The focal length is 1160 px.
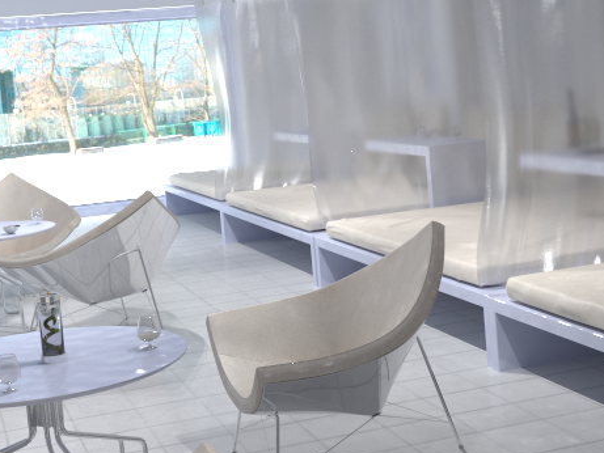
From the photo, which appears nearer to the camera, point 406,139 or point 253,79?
point 406,139

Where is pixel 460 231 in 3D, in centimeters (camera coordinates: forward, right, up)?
(587, 80, -2)

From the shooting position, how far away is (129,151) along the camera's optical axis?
43.5 feet

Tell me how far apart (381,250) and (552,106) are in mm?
1428

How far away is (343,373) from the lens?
3296 millimetres

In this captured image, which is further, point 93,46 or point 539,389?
point 93,46

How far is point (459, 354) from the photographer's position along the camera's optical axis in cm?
507

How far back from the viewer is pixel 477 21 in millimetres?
4654

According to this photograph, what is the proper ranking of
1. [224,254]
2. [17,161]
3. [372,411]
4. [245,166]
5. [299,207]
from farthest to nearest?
[17,161]
[245,166]
[224,254]
[299,207]
[372,411]

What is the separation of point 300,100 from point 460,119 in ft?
7.28

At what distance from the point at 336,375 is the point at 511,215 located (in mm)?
1680

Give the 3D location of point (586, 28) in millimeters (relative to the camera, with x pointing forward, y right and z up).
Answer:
(4782, 1186, 827)

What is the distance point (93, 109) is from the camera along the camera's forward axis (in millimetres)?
13077

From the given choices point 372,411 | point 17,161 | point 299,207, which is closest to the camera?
point 372,411

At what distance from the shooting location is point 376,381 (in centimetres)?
342

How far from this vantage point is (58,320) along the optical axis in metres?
3.25

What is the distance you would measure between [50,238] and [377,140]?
224cm

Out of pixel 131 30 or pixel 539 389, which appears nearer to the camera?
pixel 539 389

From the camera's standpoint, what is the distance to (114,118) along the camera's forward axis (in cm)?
1316

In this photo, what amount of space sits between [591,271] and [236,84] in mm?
4789

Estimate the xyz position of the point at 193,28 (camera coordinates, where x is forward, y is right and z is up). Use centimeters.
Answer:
(1333, -126, 230)

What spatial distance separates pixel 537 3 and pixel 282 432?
2002 millimetres

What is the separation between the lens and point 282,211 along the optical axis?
7.42 meters
